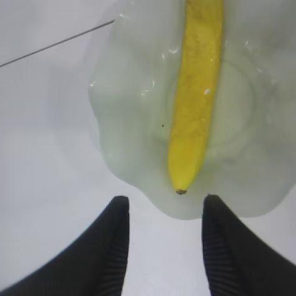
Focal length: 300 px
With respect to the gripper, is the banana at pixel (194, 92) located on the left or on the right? right
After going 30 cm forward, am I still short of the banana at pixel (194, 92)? No
